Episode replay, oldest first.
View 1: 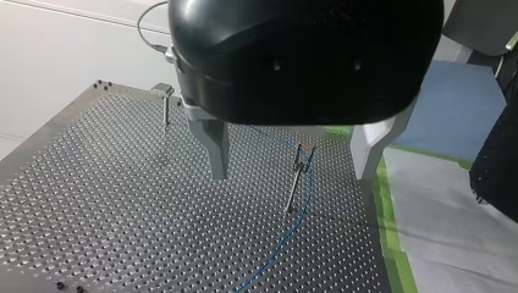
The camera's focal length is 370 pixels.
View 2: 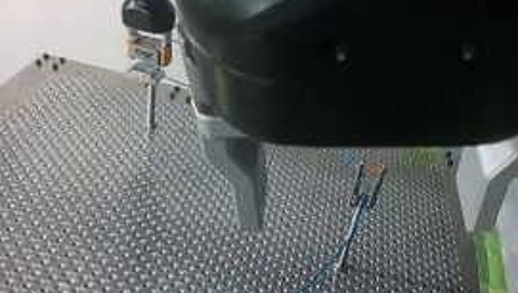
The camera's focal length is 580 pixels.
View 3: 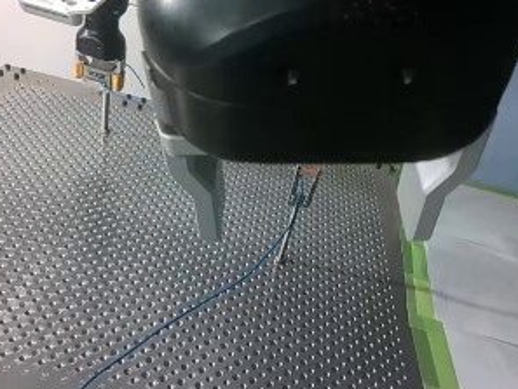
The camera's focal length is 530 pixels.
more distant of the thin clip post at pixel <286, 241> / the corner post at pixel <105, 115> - the corner post
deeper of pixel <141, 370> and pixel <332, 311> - pixel <332, 311>
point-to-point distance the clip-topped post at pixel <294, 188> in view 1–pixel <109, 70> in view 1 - 1.16 m
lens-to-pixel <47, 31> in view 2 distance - 1.62 m
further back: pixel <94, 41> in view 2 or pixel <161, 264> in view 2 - pixel <94, 41> in view 2
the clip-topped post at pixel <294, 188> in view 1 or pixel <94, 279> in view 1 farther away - the clip-topped post at pixel <294, 188> in view 1
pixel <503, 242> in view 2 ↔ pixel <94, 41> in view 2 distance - 1.17 m
